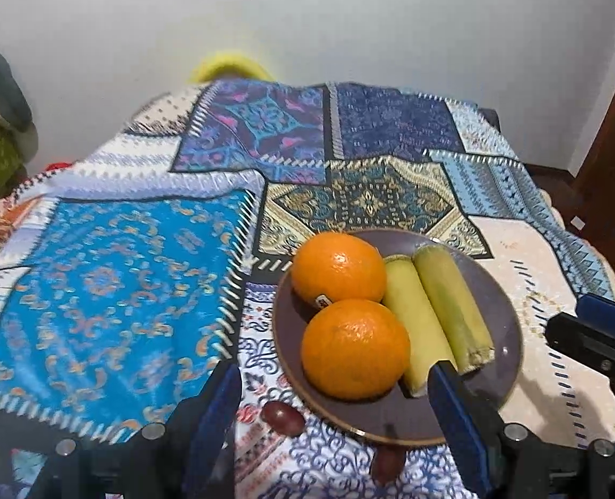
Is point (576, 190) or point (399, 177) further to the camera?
point (576, 190)

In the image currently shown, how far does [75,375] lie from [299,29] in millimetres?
1232

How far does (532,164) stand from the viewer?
1.620 meters

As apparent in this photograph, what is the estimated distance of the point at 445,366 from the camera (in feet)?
0.323

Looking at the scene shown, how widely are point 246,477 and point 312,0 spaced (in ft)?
4.263

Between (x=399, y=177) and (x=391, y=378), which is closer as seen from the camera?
(x=391, y=378)

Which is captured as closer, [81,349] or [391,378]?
[391,378]

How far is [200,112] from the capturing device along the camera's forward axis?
421mm

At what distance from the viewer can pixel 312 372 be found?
17.9 centimetres

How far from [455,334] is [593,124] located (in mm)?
2207

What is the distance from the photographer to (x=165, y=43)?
0.948 meters

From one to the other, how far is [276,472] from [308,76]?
1283mm

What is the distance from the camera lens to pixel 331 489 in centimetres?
15.8

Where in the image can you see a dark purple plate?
(507, 332)

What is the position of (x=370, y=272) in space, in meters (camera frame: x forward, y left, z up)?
(0.207, -0.040, -0.015)

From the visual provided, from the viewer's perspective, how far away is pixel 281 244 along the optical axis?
310mm

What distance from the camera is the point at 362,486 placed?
15.9cm

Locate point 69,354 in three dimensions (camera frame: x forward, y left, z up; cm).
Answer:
(19.0, 18.1, -7.2)
